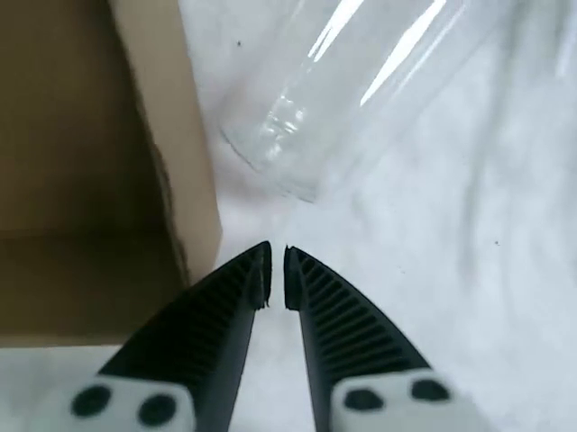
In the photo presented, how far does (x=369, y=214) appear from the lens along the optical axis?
0.482 ft

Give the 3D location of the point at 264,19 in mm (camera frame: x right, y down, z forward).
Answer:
(-9, -58, 119)

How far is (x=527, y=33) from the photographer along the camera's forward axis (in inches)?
4.76

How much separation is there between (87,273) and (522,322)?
0.17 meters

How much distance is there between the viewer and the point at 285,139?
135 millimetres

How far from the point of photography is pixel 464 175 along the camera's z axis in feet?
0.46

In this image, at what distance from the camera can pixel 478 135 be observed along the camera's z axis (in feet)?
0.44

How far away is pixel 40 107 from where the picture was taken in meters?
0.13

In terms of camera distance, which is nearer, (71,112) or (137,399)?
(137,399)

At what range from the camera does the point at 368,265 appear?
15.7 centimetres

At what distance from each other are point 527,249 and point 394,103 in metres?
0.08

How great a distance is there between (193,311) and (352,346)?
0.04 m

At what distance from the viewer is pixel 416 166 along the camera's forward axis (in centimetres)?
13.9

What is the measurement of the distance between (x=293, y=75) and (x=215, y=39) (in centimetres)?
2.5

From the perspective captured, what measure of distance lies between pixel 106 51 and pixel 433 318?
152 millimetres

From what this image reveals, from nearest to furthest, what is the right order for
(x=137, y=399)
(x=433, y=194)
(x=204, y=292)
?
(x=137, y=399) < (x=204, y=292) < (x=433, y=194)

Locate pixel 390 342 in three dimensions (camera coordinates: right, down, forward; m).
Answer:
(0.022, 0.029, 0.093)

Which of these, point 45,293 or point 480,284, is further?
point 480,284

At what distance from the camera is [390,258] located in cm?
15.5

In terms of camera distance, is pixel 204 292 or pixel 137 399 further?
pixel 204 292

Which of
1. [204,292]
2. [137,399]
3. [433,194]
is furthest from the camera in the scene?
[433,194]

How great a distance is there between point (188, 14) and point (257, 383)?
0.15 m

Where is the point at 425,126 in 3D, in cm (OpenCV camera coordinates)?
(4.2, -2.9, 13.2)
